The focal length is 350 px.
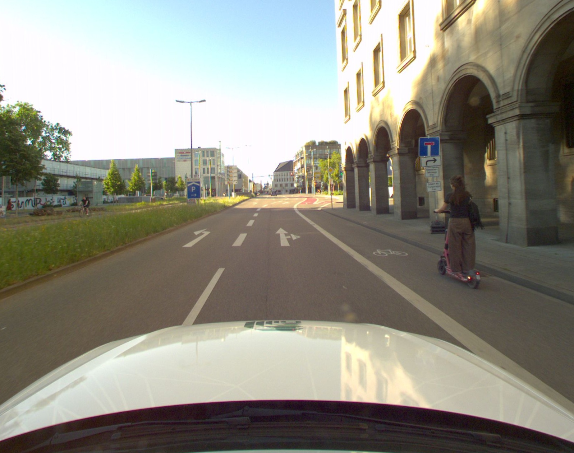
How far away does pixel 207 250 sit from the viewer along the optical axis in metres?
9.13

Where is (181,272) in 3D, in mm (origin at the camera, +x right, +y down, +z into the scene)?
(-2042, 852, 6716)

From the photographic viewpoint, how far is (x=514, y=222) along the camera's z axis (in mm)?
8500

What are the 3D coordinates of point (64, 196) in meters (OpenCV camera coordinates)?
(-42.64, -5.62, 64.04)

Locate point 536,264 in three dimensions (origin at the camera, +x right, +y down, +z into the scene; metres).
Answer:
(4.30, 0.62, 6.42)

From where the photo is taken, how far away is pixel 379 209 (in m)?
19.1

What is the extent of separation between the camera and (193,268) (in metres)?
7.00

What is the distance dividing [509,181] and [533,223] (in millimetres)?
1089

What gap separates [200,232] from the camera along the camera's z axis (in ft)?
43.5

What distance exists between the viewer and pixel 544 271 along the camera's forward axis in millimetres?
6019

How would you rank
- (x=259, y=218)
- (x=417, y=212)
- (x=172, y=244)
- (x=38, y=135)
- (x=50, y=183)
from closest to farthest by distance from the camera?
(x=172, y=244)
(x=417, y=212)
(x=259, y=218)
(x=50, y=183)
(x=38, y=135)

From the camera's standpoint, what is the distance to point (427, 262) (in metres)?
7.45

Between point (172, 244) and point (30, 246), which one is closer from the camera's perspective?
point (30, 246)

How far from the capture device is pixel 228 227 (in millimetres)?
15286

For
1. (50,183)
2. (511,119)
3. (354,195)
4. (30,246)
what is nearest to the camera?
(30,246)

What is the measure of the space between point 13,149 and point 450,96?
31.9m

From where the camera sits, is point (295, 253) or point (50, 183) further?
point (50, 183)

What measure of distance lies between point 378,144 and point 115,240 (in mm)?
14167

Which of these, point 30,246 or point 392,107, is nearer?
point 30,246

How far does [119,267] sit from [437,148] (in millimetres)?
9527

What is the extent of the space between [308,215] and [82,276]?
1609 centimetres

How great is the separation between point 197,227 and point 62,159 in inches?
3094

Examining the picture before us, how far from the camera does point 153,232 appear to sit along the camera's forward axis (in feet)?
39.5
